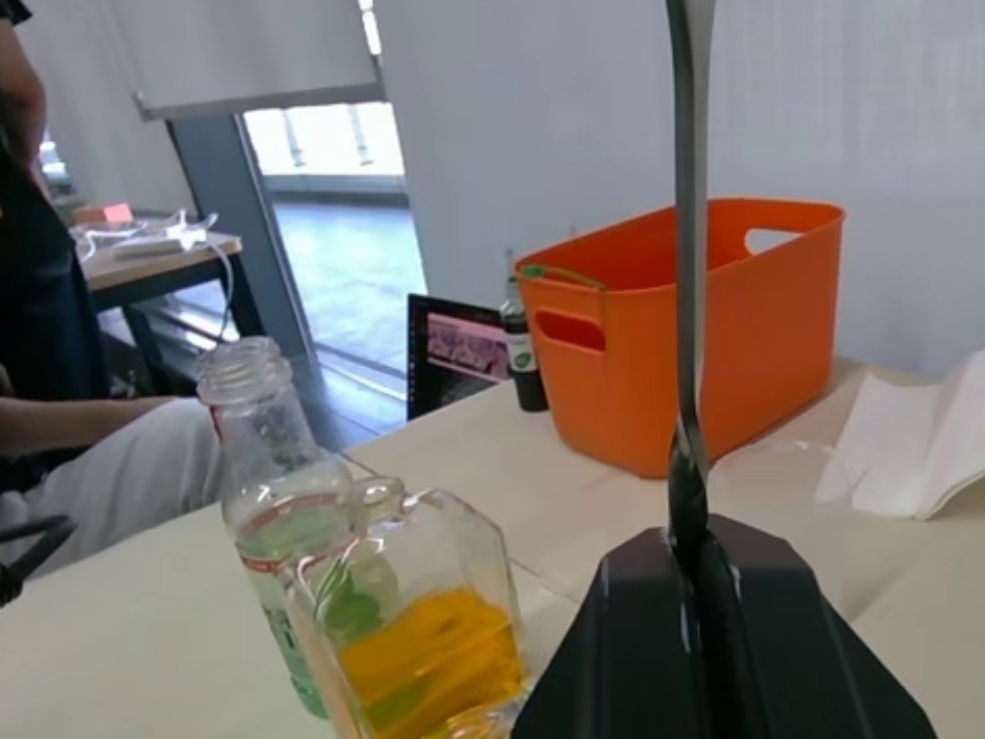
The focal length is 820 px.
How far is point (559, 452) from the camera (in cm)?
66.1
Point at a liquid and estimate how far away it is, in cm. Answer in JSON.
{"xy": [436, 677], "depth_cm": 36.4}
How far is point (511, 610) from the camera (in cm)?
38.7
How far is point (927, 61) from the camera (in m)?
0.687
